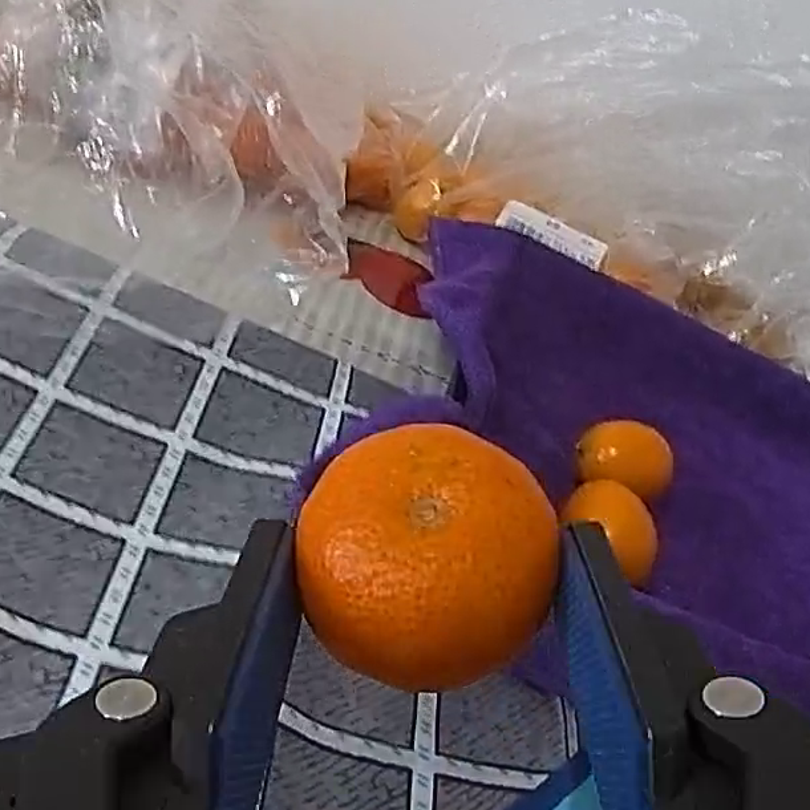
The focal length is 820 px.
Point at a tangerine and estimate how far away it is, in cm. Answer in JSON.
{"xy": [425, 551], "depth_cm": 10.4}
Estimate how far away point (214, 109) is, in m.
0.322
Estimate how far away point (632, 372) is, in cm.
36.8
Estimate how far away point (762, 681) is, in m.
0.202
